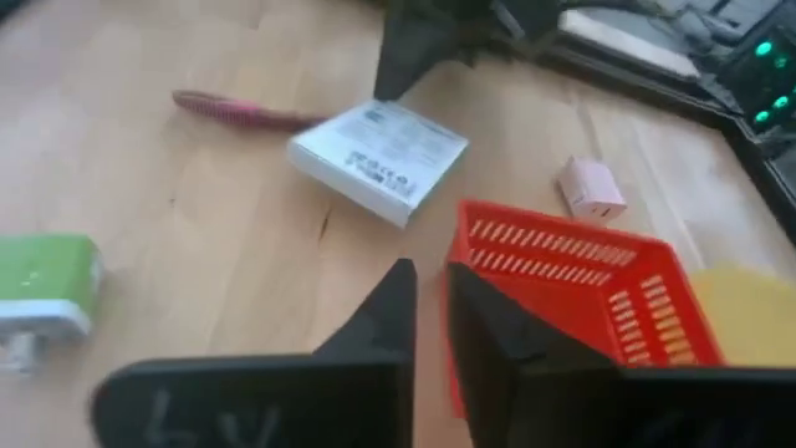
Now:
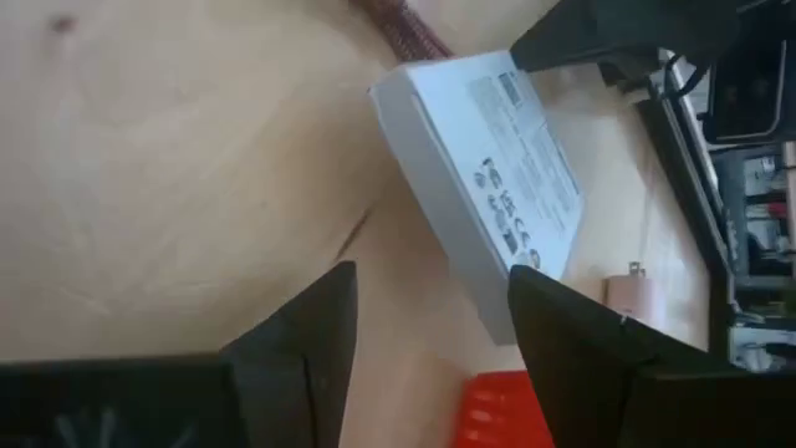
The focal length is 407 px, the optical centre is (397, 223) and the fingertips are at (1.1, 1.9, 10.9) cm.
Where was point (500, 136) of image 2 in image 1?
[366, 140]
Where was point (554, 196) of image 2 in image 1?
[423, 149]
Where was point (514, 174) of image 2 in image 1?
[380, 152]
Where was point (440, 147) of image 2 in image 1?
[323, 163]
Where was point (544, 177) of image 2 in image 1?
[412, 144]
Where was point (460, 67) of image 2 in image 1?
[331, 123]
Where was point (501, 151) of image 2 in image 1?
[369, 148]
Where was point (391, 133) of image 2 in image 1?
[303, 170]
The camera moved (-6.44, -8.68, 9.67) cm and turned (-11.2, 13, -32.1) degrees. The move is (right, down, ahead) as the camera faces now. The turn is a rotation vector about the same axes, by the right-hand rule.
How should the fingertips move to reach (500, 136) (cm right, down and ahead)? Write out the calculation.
Match in image 1: (366, 140)
Lens distortion: small
Corrected for the turn = (366, 140) rotated by (11.2, -13, 32.1) degrees = (348, 21)
Parallax in x = 348 − 500 = -152 px
Pixels from centre = 348 − 397 = -49 px
Depth = (focal length × move right − pixels from centre × move ahead) / parallax = (407 × (-6.44) − (-49) × 9.67) / (-152) = (-2621.08 − (-473.83)) / (-152) = -2147.25 / (-152) = 14.1 cm
Right of the camera = (x − centre x) × depth / focal length = (500 − 397) × 14.1 / 407 = 3.6 cm
Down from the camera = (y − centre y) × depth / focal length = (136 − 223) × 14.1 / 407 = -3.0 cm
From the fingertips = (right, down, depth) − fingertips = (3.6, -3.0, 14.1) − (1.1, 1.9, 10.9) = (2.5, -4.9, 3.2) cm
Is that point where the fingertips would close? no
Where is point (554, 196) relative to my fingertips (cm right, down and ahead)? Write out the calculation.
Match in image 1: (423, 149)
Lens distortion: small
Corrected for the turn = (423, 149) rotated by (11.2, -13, 32.1) degrees = (394, 68)
Parallax in x = 394 − 554 = -160 px
Pixels from centre = 394 − 397 = -3 px
Depth = (focal length × move right − pixels from centre × move ahead) / parallax = (407 × (-6.44) − (-3) × 9.67) / (-160) = (-2621.08 − (-29.01)) / (-160) = -2592.07 / (-160) = 16.2 cm
Right of the camera = (x − centre x) × depth / focal length = (554 − 397) × 16.2 / 407 = 6.2 cm
Down from the camera = (y − centre y) × depth / focal length = (196 − 223) × 16.2 / 407 = -1.1 cm
From the fingertips = (right, down, depth) − fingertips = (6.2, -1.1, 16.2) − (1.1, 1.9, 10.9) = (5.1, -3.0, 5.3) cm
Is that point where the fingertips would close? no
